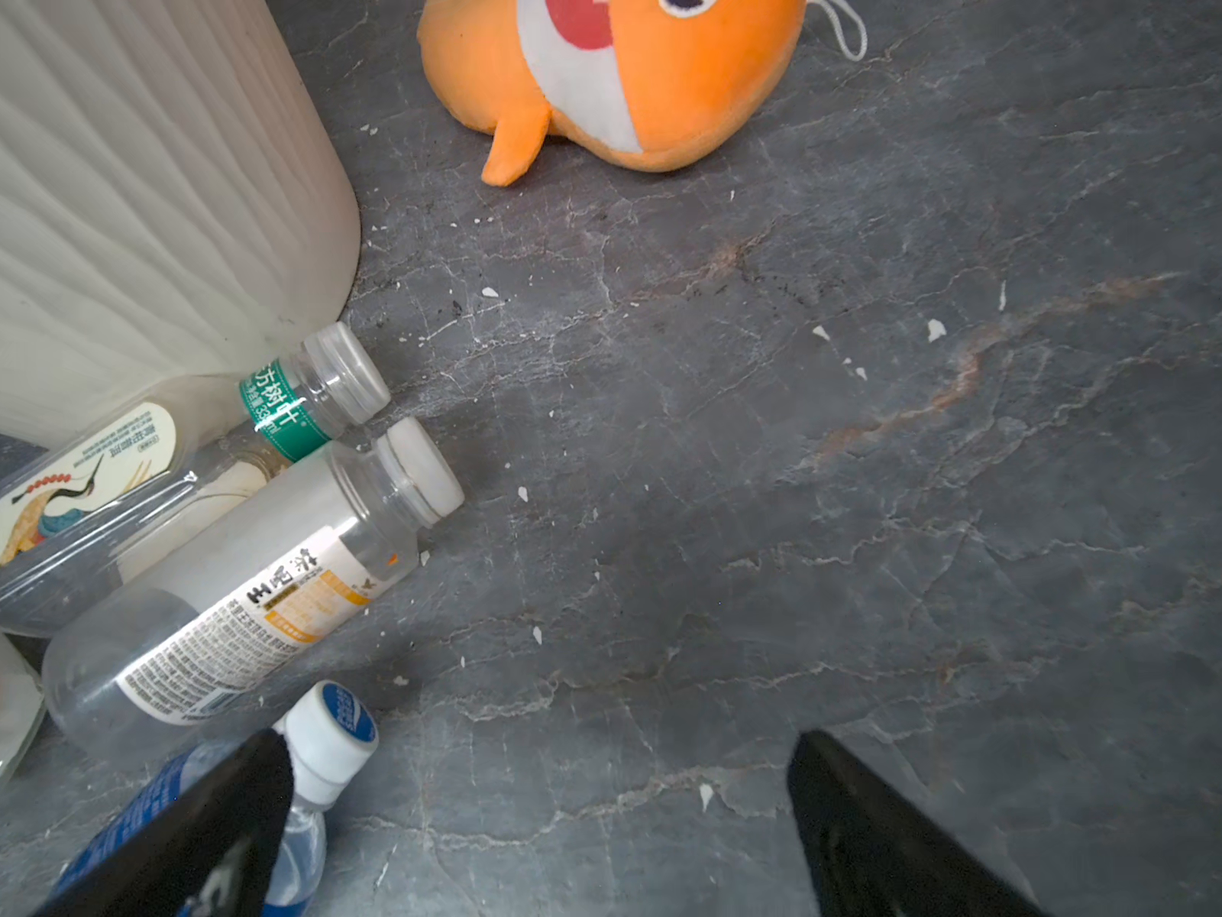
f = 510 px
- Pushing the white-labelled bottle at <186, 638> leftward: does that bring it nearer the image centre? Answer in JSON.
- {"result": "no"}
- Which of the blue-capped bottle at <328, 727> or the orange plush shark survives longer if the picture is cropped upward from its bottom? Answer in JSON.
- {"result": "the orange plush shark"}
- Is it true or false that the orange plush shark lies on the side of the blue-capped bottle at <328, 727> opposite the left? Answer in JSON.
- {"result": "true"}
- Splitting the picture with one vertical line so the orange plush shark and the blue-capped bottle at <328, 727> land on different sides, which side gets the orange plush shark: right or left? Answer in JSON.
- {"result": "right"}
